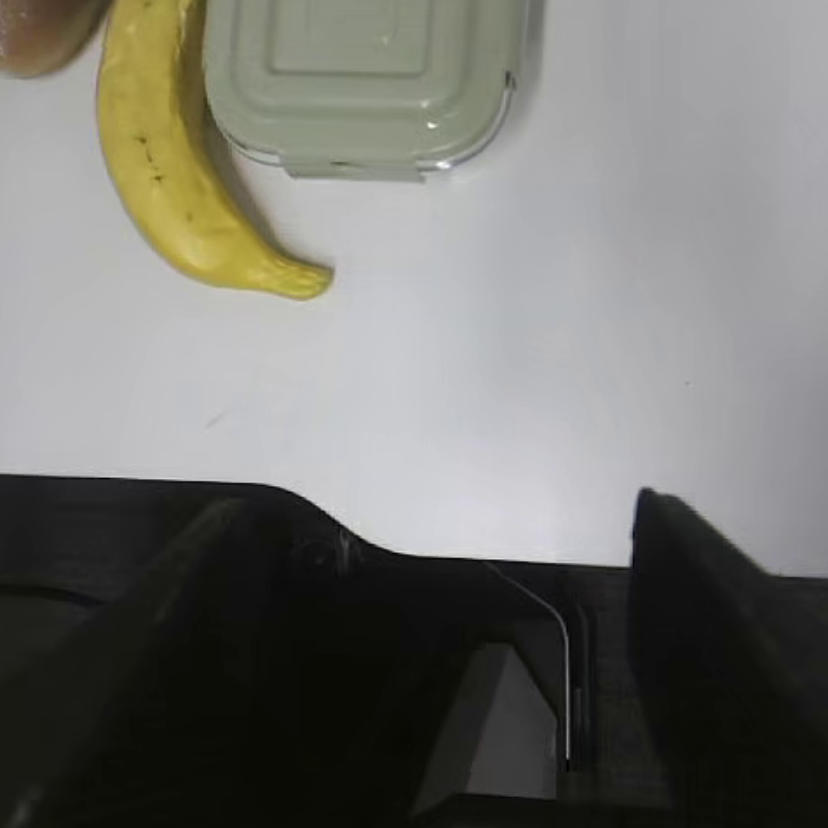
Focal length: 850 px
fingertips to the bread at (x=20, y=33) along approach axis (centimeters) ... 25
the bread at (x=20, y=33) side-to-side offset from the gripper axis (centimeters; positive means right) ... -15
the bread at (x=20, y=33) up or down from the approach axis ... up
